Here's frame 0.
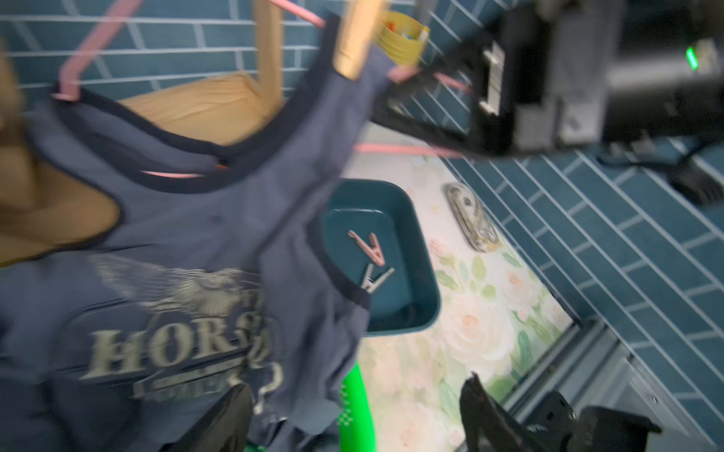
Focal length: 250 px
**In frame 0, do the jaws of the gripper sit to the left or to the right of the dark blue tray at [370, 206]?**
Left.

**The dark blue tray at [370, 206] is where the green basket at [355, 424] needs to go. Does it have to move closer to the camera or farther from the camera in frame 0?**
Farther.

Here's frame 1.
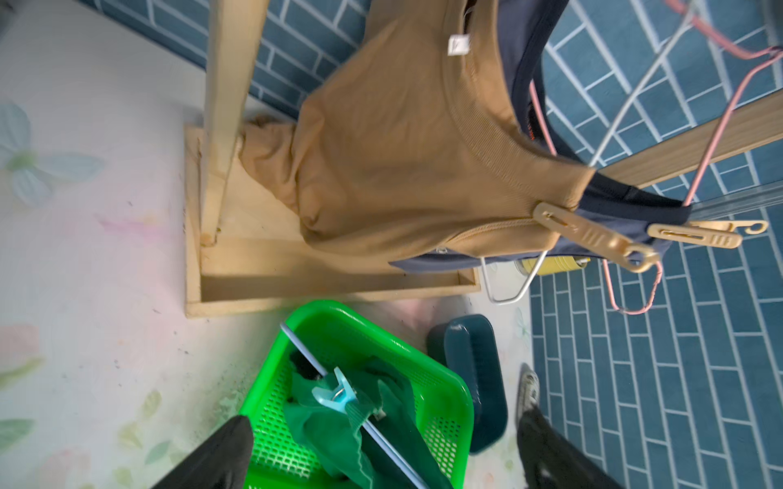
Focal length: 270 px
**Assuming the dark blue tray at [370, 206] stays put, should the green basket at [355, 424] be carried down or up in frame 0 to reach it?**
Up.

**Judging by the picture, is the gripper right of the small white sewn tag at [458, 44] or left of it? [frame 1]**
Left.

